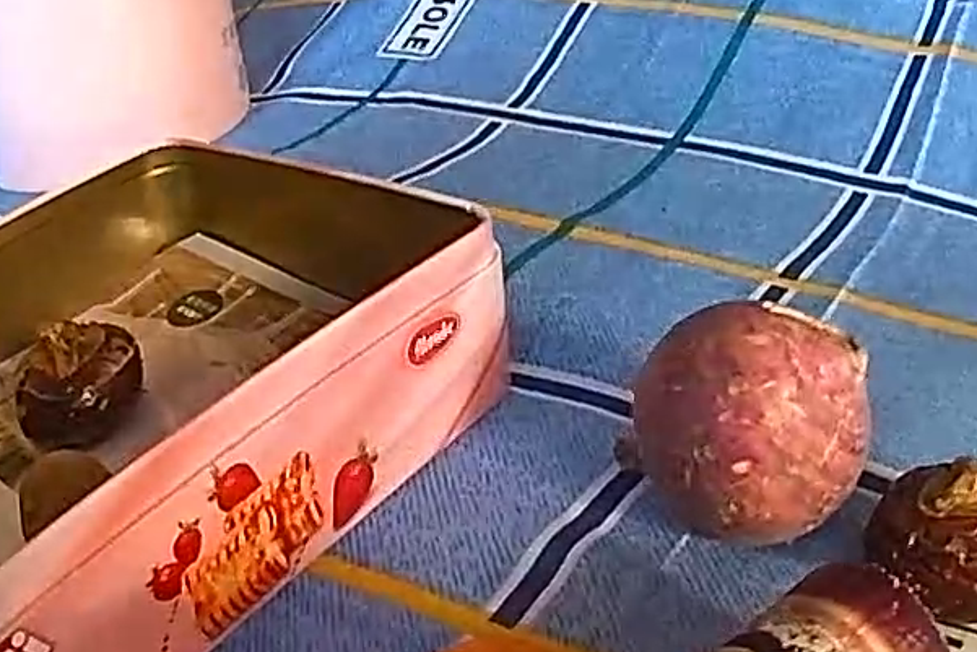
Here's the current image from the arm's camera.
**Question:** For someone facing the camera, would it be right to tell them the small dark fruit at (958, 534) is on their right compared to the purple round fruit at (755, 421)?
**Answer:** no

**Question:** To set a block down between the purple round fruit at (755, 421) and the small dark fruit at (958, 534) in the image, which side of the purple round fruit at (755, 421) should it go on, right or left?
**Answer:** right

